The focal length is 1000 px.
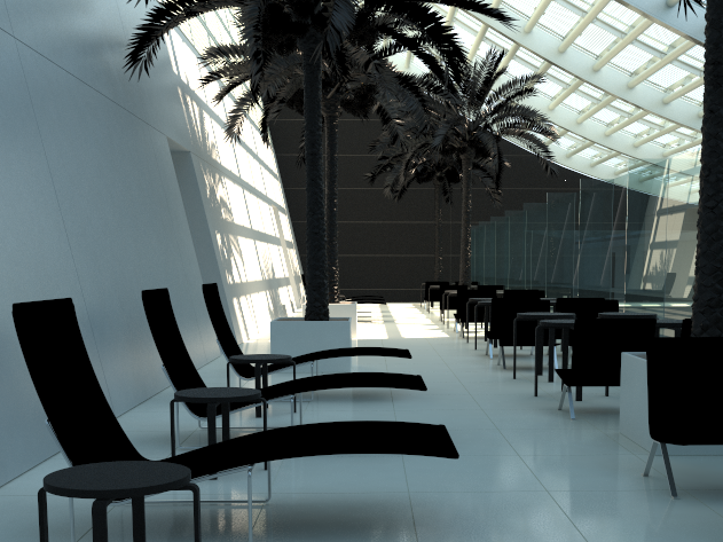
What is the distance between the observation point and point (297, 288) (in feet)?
109

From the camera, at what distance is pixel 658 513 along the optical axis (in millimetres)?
5179

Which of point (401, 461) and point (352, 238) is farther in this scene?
point (352, 238)

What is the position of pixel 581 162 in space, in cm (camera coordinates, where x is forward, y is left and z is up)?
(3714, -810, 396)

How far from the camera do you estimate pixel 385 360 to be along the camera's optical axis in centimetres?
1425

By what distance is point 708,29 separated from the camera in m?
7.41

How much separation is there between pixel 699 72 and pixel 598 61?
9.62 ft

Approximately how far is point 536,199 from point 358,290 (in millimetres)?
7489

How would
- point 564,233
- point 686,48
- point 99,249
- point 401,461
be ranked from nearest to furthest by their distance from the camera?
point 401,461
point 99,249
point 564,233
point 686,48

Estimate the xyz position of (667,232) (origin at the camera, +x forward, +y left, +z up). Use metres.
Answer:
(12.44, -3.81, 0.48)

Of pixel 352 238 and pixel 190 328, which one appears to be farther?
pixel 352 238

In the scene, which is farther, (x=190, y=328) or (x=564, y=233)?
(x=564, y=233)

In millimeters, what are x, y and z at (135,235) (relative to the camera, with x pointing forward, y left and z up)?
(11363, 2501, 375)

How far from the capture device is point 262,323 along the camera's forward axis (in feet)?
69.7

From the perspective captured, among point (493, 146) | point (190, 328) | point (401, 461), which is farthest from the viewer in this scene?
point (493, 146)

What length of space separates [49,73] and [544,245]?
13308 mm

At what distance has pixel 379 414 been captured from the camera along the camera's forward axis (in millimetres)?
8922

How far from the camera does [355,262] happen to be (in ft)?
124

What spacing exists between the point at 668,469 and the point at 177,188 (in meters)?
10.4

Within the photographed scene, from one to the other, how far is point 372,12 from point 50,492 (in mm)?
10165

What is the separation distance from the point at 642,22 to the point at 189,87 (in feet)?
29.7

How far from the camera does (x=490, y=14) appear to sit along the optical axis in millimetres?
12967

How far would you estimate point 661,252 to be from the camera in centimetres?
1248
